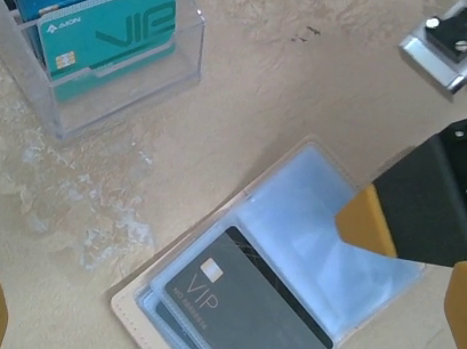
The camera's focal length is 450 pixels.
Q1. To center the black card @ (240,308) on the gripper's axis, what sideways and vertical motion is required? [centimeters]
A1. right 1.1 cm and down 12.4 cm

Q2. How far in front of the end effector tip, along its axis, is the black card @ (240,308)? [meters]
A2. approximately 0.104 m

